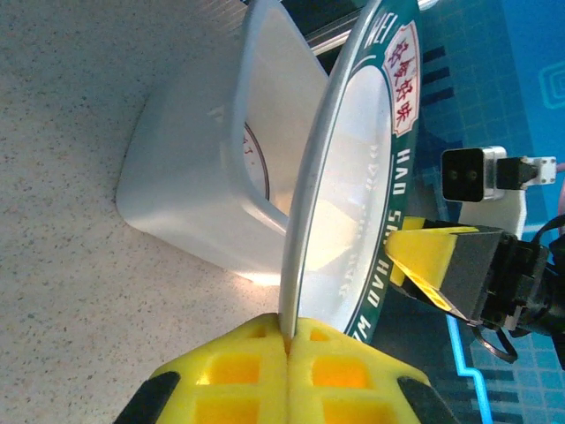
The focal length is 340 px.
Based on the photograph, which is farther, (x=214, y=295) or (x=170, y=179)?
(x=214, y=295)

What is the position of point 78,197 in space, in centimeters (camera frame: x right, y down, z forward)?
(-18.8, -1.3, 31.4)

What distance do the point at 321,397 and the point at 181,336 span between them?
0.365 m

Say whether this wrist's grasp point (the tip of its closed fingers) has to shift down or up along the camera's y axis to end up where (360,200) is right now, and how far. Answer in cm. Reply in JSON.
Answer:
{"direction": "up", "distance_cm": 4.0}

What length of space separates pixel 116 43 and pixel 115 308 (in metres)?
0.286

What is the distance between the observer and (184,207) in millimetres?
290

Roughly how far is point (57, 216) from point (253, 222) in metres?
0.173

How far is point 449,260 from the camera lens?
0.199 metres

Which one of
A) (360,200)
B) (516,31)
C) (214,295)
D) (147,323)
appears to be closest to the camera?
(360,200)

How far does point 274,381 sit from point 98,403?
31.6cm

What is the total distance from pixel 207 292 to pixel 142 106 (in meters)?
0.235

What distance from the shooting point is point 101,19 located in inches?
14.52

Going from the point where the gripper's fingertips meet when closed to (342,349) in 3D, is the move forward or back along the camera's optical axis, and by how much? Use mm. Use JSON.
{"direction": "back", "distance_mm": 21}

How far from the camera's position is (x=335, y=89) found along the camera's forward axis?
8.2cm

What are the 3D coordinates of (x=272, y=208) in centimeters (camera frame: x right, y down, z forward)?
(-0.8, -0.3, 26.1)

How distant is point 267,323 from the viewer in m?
0.085

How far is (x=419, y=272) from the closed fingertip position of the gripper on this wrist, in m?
0.136

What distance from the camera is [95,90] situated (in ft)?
1.144

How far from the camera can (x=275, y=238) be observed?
30.6 centimetres

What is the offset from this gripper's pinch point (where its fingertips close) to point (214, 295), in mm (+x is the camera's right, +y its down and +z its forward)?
(-87, 73, 345)

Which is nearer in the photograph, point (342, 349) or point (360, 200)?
point (342, 349)

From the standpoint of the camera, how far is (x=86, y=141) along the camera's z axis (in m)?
0.330

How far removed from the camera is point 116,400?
31.0 centimetres

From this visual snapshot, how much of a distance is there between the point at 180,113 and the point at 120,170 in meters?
0.101

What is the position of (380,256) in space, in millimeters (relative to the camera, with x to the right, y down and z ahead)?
(59, 27, 207)

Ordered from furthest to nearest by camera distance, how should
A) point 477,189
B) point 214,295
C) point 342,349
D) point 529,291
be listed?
point 214,295 > point 477,189 > point 529,291 > point 342,349
